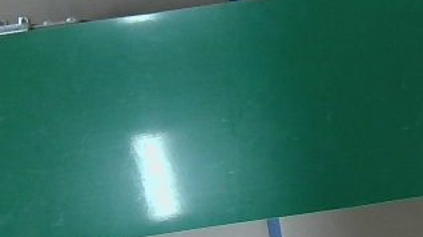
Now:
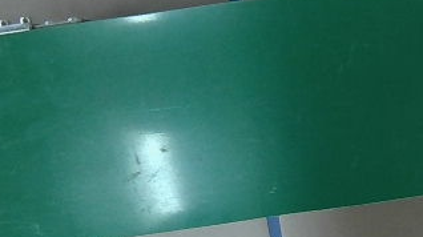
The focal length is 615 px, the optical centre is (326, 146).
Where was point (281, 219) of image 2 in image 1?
[281, 220]
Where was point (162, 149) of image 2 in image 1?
[162, 151]
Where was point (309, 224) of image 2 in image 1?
[309, 225]
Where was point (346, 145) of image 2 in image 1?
[346, 146]
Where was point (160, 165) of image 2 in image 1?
[160, 167]
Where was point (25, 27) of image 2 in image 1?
[24, 27]
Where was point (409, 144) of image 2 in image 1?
[409, 145]
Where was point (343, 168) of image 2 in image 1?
[344, 169]
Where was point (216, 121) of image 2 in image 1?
[215, 122]
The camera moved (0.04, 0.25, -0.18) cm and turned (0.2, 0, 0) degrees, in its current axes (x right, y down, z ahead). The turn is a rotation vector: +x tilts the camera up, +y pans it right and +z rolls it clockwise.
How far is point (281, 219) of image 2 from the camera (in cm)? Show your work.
In image 1: (281, 220)
Lens distortion: small
Without the rotation = (281, 220) rotated by (-0.2, 0, 0) degrees = (281, 222)
Parallax in y = 222 − 219 = 3 px, too small to triangulate
Depth by eye ≈ 50.2 cm
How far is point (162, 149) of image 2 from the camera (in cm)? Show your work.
In image 1: (162, 151)
Lens distortion: small
Without the rotation = (162, 151) rotated by (-0.2, 0, 0) degrees = (162, 153)
Parallax in y = 153 − 149 = 4 px, too small to triangulate
Depth by eye ≈ 42.3 cm
